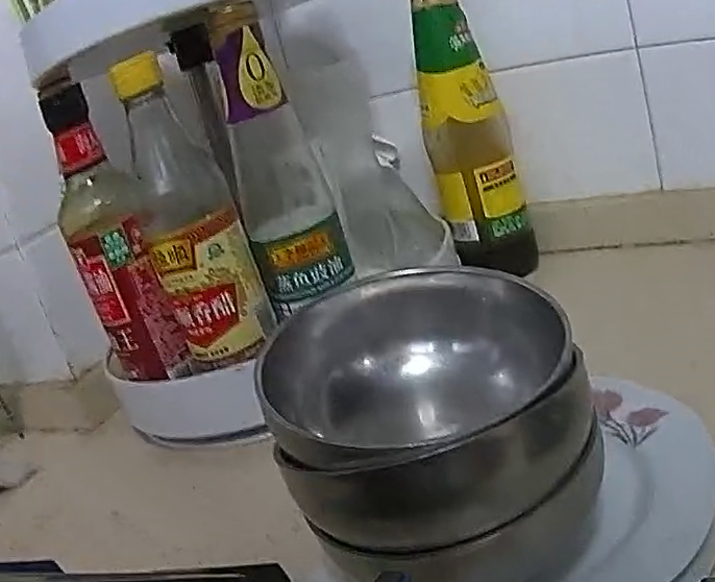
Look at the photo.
I'm wondering how far the spot at pixel (570, 81) is from the green-labelled bottle at (476, 137). Tell me briefly. -> approx 0.102 meters
Tell me how far into the scene the spot at pixel (143, 182) sits, measured from the camera. Tell me briefly. -> 0.480 meters, roughly.
